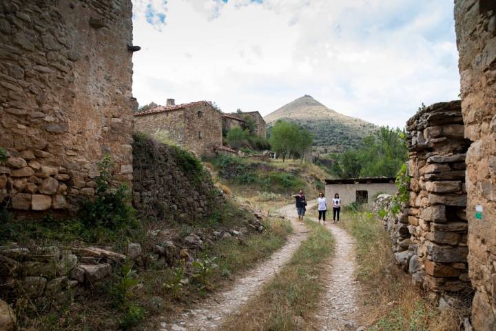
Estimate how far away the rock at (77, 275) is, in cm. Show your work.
Endpoints: (78, 266), (78, 282)
Actual size: about 21.6 cm
Size in the image = 282 - 266 = 16 px
Focal length: about 310 px
Depth = focal length * actual size / size in the image = 310 * 21.6 / 16 = 418.5 cm
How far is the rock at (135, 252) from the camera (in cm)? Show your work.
Endpoints: (134, 242), (134, 259)
Actual size: about 29.2 cm
Size in the image = 259 - 242 = 17 px
Depth = focal length * actual size / size in the image = 310 * 29.2 / 17 = 532.5 cm
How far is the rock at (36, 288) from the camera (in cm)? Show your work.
Endpoints: (22, 283), (46, 283)
Actual size: about 28.4 cm
Size in the image = 46 - 22 = 24 px
Depth = focal length * actual size / size in the image = 310 * 28.4 / 24 = 366.8 cm
